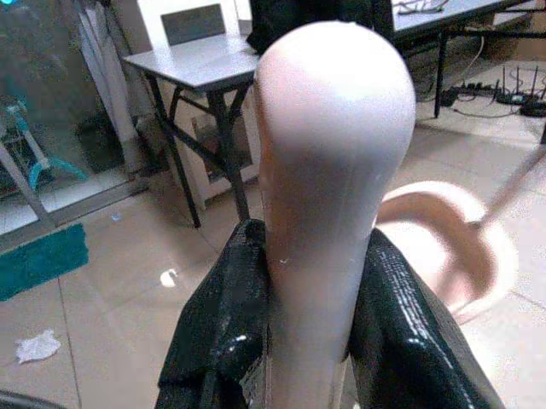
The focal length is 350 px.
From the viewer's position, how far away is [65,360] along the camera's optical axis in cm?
94.4

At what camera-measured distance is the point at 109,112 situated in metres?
1.404

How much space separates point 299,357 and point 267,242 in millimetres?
28

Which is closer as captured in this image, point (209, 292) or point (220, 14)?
point (209, 292)

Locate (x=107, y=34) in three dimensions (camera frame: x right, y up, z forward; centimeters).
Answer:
(-61.5, 62.7, 127.3)

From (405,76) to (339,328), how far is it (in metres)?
0.050

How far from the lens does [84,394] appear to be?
2.827 ft

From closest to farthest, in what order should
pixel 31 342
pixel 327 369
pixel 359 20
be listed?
pixel 327 369 → pixel 359 20 → pixel 31 342

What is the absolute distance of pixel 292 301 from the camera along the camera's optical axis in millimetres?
68

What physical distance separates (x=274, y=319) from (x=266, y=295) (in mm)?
11

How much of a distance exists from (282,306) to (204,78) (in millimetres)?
639

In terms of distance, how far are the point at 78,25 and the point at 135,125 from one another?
395 mm

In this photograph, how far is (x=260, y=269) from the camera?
66mm

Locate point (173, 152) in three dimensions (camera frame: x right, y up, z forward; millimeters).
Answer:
(-343, 175, 1176)

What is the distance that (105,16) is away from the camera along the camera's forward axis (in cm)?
125.4

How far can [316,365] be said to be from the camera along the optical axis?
78 millimetres

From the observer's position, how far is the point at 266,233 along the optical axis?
6.8 centimetres

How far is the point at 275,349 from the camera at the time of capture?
7.8 centimetres

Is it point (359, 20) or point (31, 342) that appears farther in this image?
point (31, 342)

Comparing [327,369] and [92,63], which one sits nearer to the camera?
[327,369]

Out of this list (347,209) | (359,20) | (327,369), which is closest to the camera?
(347,209)

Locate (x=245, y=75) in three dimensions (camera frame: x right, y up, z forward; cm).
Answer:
(-5.5, 23.9, 64.1)

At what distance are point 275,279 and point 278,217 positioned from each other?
1.5 centimetres
